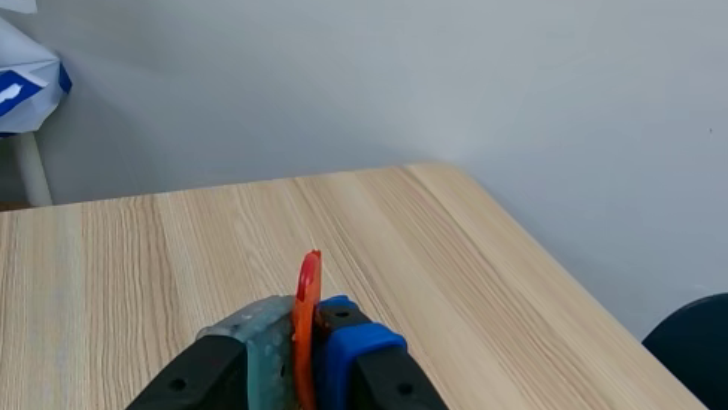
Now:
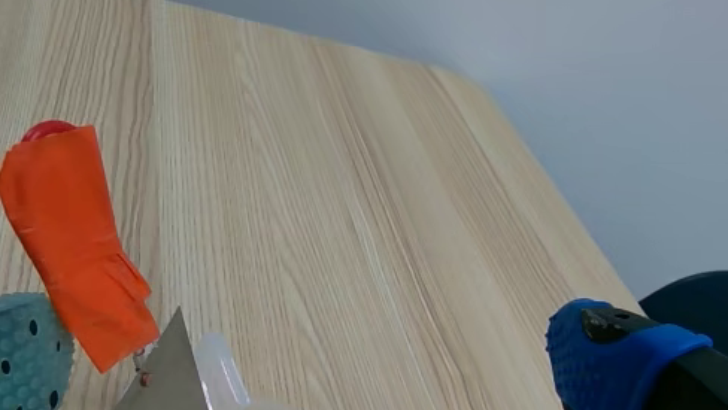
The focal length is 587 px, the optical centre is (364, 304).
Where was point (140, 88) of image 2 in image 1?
[165, 287]
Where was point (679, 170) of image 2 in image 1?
[661, 188]
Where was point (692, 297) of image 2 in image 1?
[689, 326]
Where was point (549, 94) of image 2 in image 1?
[519, 157]
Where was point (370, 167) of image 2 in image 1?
[370, 291]
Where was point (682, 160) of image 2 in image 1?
[661, 179]
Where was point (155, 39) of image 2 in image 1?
[168, 234]
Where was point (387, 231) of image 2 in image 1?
hidden
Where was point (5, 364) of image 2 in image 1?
on the gripper
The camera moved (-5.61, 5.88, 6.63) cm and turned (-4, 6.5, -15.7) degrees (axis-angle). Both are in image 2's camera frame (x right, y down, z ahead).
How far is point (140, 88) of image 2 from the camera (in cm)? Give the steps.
In image 1: (165, 287)
Lens distortion: small
With the camera's turn undone = (165, 287) rotated by (4, -6.5, 15.7) degrees = (105, 179)
Shift in y = 179 - 88 = 91 px
Pixels from centre = 179 - 304 = -125 px
Depth = (focal length × move down - pixels from centre × move ahead) / shift = (587 × 5.88 - (-125) × 6.63) / 91 = (3451.56 - (-828.75)) / 91 = 4280.31 / 91 = 47.0 cm
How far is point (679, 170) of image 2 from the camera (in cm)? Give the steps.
In image 1: (661, 188)
Lens distortion: small
With the camera's turn undone = (661, 188) rotated by (4, -6.5, 15.7) degrees = (609, 225)
Shift in x = 609 - 679 = -70 px
Pixels from centre = 609 - 364 = 245 px
Depth = (focal length × move right - pixels from centre × move ahead) / shift = (587 × (-5.61) - 245 × 6.63) / (-70) = (-3293.07 - 1624.35) / (-70) = -4917.42 / (-70) = 70.2 cm
